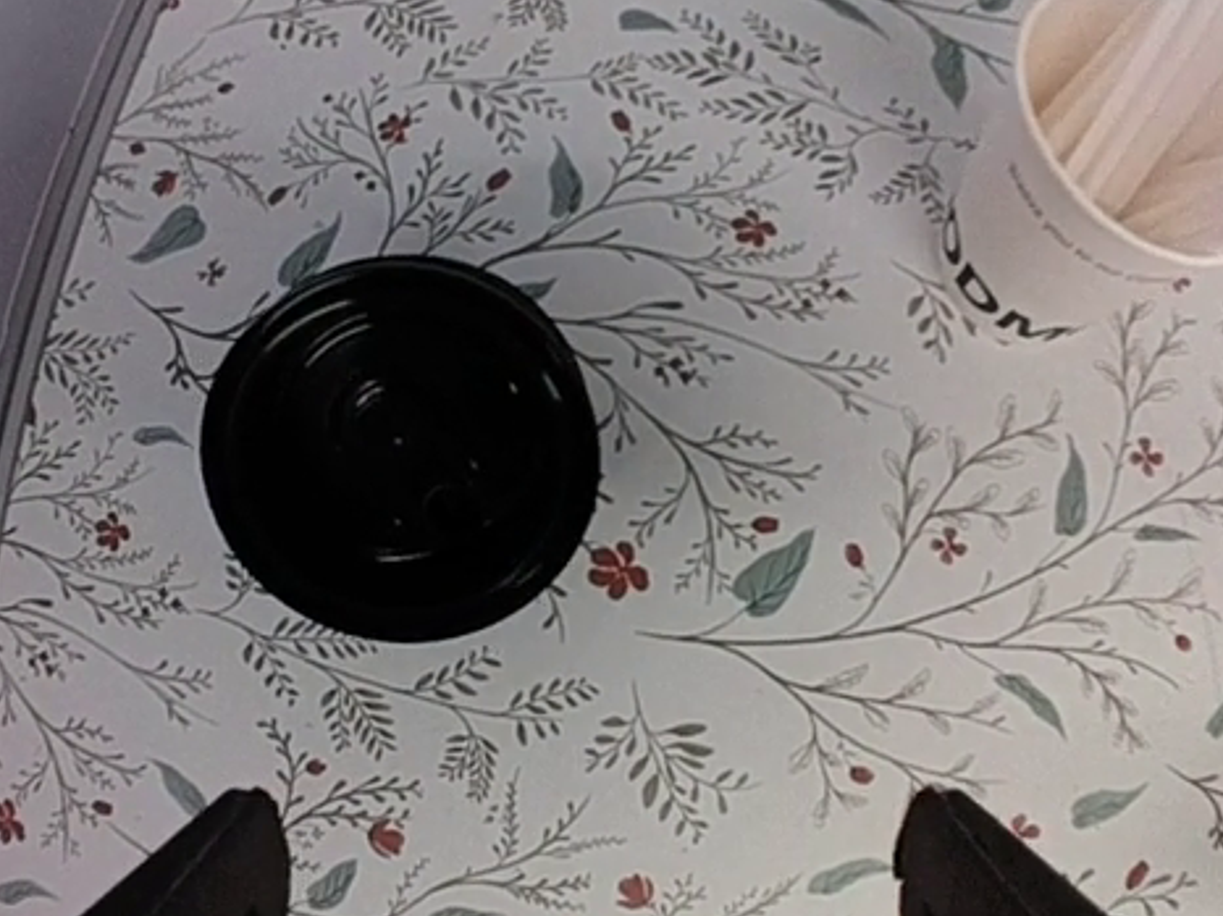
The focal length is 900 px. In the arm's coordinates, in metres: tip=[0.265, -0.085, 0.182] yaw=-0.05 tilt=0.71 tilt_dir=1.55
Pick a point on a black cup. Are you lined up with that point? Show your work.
Black cup: at (397, 418)
Going straight down, the gripper lands at: (608, 708)
Error right in the image ≈ -0.052 m
Error up in the image ≈ 0.077 m
Image right, in the arm's axes = (cos(yaw), sin(yaw)) = (cos(-0.05), sin(-0.05)) = (0.999, -0.050)
Image up, in the arm's axes = (-sin(yaw), cos(yaw)) = (0.050, 0.999)
Move = error right * image right + error up * image up = -0.052 * (0.999, -0.050) + 0.077 * (0.050, 0.999) = (-0.048, 0.080) m
Target = tip + move = (0.265, -0.085) + (-0.048, 0.080) = (0.217, -0.005) m
Distance to move = sqrt((-0.048)^2 + 0.080^2) = 0.093 m
Lined up (within 0.02 m)? 0.093 >= 0.02, so no
